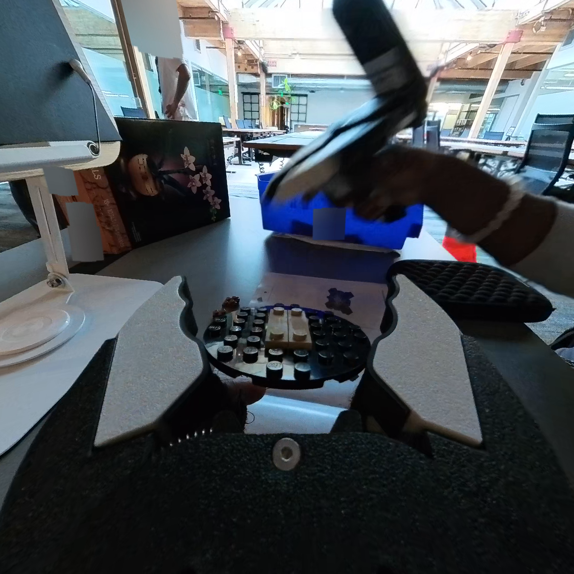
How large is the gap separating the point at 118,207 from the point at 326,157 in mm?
355

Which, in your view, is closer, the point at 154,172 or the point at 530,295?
the point at 530,295

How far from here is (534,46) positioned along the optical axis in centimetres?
488.6

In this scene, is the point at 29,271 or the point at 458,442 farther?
the point at 29,271

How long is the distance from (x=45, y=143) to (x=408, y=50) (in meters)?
0.304

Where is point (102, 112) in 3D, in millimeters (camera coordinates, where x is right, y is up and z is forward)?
(-200, 189, 261)

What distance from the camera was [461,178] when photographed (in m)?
0.237

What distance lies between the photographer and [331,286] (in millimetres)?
338

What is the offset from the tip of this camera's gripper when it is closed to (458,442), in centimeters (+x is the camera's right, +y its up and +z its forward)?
(3.9, -4.4, -8.9)

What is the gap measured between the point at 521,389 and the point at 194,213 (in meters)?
0.544

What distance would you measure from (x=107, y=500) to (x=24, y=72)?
0.315 metres

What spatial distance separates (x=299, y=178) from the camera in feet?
0.622

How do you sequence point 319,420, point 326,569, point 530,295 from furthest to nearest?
point 530,295, point 319,420, point 326,569

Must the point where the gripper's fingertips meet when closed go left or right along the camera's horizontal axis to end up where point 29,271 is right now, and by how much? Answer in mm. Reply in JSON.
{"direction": "left", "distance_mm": 371}

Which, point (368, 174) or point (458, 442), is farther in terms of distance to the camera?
point (368, 174)

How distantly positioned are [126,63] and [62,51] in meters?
4.883

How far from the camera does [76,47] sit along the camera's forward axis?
24.4 centimetres

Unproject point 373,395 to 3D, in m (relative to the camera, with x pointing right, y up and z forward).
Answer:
(0.025, -0.031, 0.070)

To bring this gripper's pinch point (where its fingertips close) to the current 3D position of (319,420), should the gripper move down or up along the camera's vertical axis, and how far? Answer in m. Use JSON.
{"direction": "down", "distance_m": 0.108}

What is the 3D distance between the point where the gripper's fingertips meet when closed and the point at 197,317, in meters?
0.171

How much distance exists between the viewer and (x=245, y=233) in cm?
50.3

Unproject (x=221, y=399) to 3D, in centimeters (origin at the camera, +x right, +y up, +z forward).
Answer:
(-3.5, -6.0, 12.9)

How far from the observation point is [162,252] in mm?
413

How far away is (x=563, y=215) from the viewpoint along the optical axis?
237 millimetres

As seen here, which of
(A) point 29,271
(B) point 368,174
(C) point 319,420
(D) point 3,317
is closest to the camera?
(C) point 319,420

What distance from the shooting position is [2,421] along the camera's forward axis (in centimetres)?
16.9
